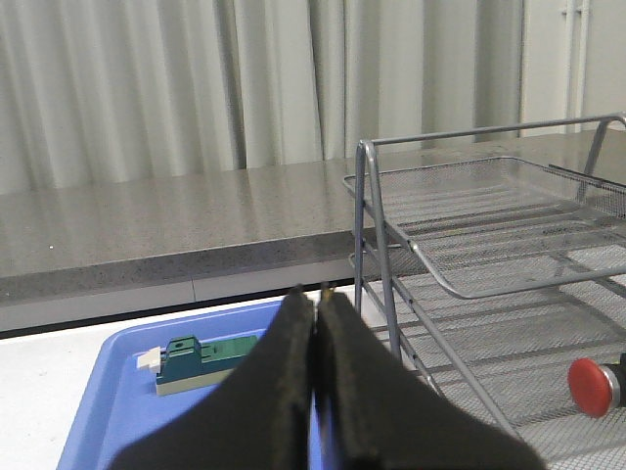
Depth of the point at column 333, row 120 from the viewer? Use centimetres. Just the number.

126.0

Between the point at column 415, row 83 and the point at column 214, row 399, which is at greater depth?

point at column 415, row 83

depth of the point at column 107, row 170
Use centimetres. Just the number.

122.1

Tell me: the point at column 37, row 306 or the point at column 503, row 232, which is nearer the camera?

point at column 503, row 232

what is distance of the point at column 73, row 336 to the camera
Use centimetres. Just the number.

68.8

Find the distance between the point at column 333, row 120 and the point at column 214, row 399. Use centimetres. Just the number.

121.9

